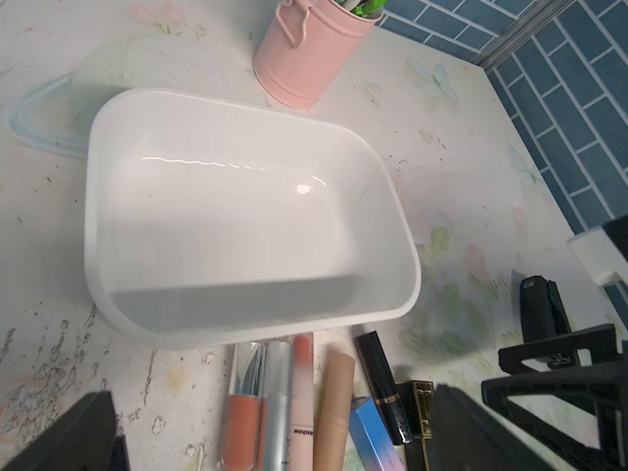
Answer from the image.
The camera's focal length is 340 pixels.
To tap the lipstick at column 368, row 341 on the edge nearest to the gripper, which edge should the gripper aim for, right or left as seen by the camera?
a) left
b) right
a

Should someone who says the lipstick appears right of the gripper in the wrist camera view be corrected?
a) yes
b) no
b

